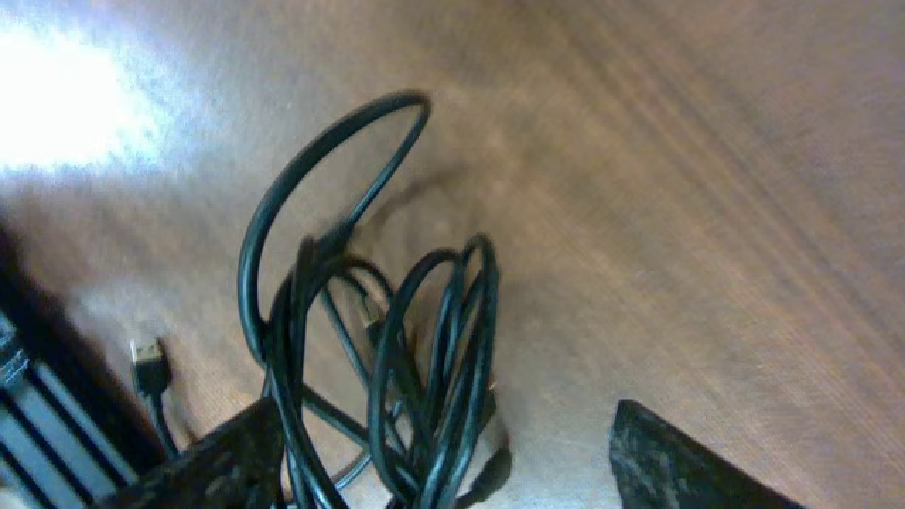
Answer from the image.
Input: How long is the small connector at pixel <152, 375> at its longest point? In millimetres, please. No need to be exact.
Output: around 32 mm
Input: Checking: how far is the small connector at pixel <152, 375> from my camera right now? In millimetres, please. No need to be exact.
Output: Looks like 262 mm.
